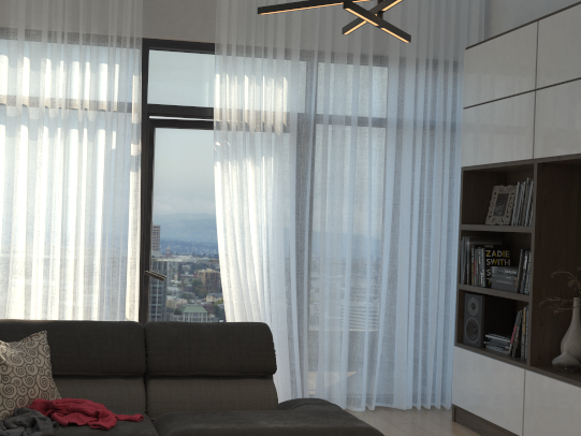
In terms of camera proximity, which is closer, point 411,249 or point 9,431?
point 9,431

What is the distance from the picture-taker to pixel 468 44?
680 cm

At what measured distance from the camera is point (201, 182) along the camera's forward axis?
6.72 meters

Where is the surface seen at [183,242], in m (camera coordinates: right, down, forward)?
(-0.76, 0.17, 6.71)

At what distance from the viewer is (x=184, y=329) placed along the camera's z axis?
474 cm

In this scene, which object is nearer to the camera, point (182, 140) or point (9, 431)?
point (9, 431)

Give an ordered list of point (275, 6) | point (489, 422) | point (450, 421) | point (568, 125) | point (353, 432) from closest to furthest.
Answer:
point (275, 6), point (353, 432), point (568, 125), point (489, 422), point (450, 421)

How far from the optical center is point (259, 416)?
169 inches

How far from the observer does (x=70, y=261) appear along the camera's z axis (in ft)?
20.4

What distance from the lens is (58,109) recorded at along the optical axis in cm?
609

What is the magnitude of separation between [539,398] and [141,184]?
2918 millimetres

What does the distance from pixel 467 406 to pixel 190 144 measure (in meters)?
2.59

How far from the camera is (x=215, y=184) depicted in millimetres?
6304

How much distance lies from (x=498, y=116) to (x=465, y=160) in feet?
1.71

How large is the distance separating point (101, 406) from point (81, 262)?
2.28m

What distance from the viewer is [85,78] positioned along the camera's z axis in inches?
245

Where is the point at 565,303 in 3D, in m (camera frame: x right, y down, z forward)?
(1.45, 0.45, 5.06)

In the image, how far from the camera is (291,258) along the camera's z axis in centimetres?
640

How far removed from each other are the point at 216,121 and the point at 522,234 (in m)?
2.14

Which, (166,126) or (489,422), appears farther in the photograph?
(166,126)

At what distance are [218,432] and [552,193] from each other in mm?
2523

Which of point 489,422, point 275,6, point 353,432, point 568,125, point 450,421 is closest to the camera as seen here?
point 275,6

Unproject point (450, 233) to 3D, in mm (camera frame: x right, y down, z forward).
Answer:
(1136, 111, 6807)
